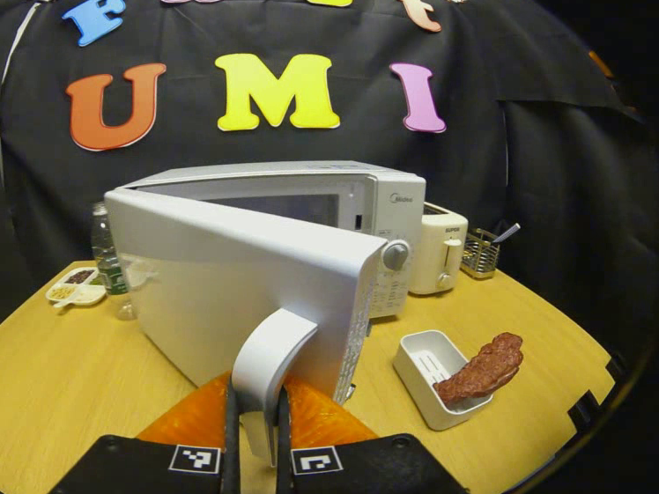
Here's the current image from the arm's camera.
The point at column 379, row 360 and the cream toaster seen at column 438, row 250: which one is nearer to the camera?
the point at column 379, row 360
The point at column 407, row 336 and the divided snack dish seen at column 74, row 281: which one is nearer to the camera?
the point at column 407, row 336
The point at column 357, row 380 and the point at column 399, row 173: which one is nearer to the camera?
the point at column 357, row 380
